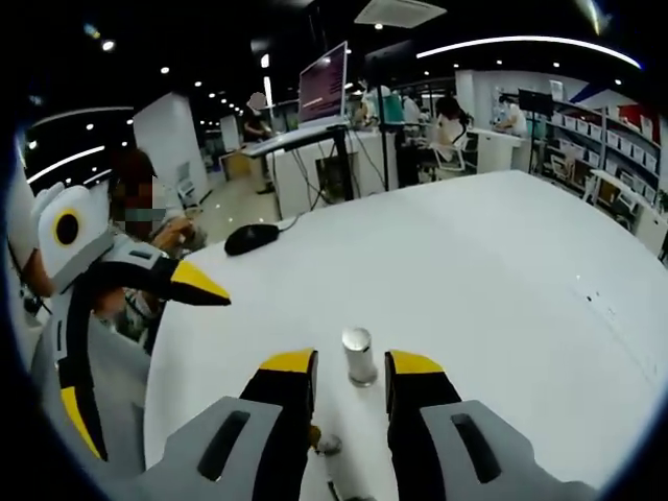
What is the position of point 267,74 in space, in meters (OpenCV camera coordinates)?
(-1.728, -4.073, 3.513)

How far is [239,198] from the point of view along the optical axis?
10.950 feet

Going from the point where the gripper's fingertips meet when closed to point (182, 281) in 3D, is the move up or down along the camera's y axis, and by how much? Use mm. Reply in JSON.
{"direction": "up", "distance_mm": 44}

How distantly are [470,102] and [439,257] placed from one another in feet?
19.206

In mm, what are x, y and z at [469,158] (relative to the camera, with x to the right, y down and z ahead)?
(1982, -1546, 2870)

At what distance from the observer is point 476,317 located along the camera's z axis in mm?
200

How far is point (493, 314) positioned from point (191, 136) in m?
4.829

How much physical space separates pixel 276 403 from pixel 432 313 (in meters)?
0.194

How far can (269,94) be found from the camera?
3.866 metres

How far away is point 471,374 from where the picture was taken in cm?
15.2

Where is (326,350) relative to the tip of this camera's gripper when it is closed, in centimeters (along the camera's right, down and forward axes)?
(-2.2, 3.0, 7.6)

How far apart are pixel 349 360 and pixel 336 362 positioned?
0.164 feet

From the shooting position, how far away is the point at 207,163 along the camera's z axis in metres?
3.923

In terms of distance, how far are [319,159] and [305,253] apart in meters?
1.676

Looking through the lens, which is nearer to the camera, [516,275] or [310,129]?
[516,275]

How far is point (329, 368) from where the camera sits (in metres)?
0.183

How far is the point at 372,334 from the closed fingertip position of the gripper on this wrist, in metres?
0.089

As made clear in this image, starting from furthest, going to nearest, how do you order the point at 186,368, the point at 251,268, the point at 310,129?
the point at 310,129 → the point at 251,268 → the point at 186,368

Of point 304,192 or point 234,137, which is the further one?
point 234,137

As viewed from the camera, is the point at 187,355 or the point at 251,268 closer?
the point at 187,355

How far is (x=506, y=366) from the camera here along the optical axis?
14.5cm

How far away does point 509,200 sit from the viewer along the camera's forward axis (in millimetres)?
426

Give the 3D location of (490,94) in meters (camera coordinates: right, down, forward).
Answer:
(3.274, -3.620, 3.138)

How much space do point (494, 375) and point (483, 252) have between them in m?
0.198

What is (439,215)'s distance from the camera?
0.394 m

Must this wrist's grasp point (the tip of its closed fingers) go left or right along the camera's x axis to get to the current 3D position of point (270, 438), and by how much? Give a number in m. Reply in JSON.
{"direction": "left", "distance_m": 0.026}

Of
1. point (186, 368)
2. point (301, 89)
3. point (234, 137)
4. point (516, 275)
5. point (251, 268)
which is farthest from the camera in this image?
point (234, 137)
